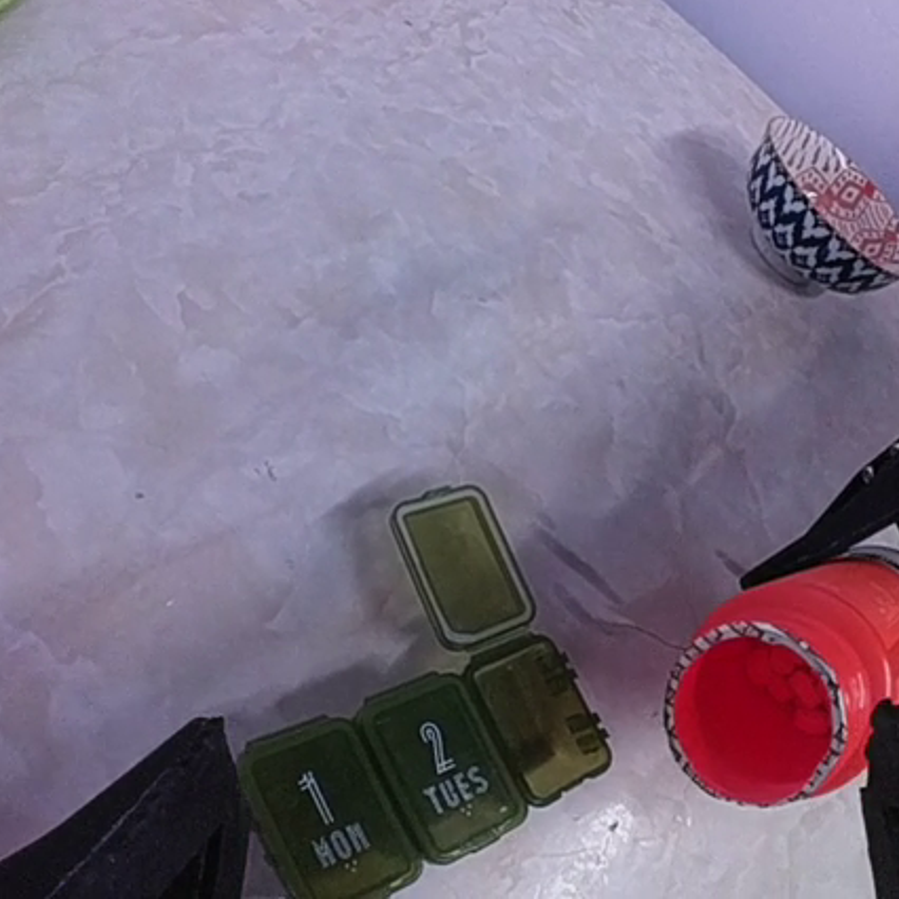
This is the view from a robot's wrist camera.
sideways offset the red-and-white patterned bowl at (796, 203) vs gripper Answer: right 126 mm
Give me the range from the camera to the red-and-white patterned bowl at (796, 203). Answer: 349 mm
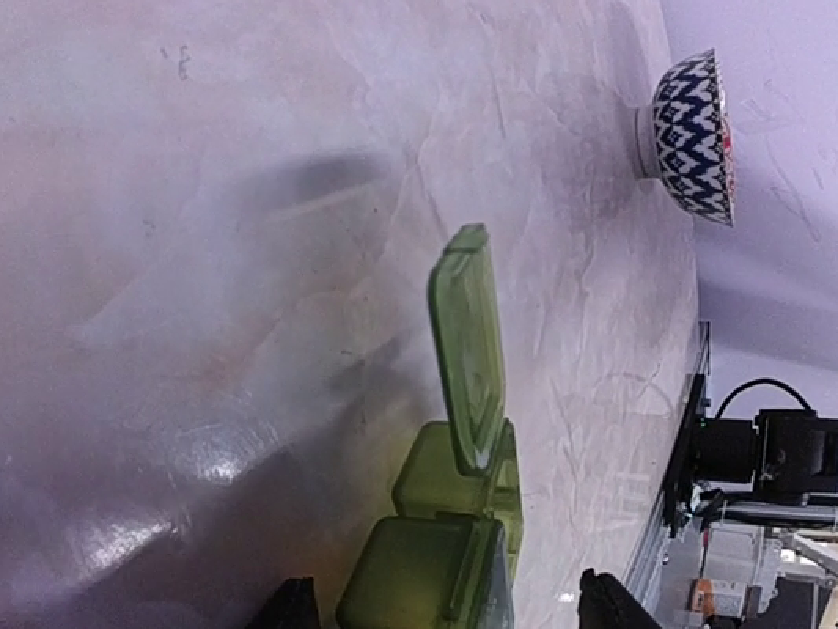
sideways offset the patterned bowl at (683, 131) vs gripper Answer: right 136 mm
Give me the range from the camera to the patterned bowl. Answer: 281 mm
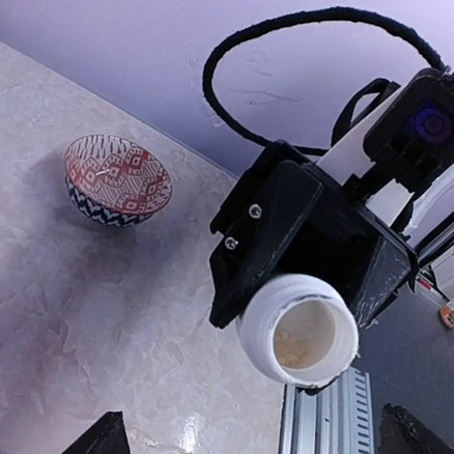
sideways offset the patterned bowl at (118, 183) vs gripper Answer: left 149 mm
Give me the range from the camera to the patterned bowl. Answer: 394 mm
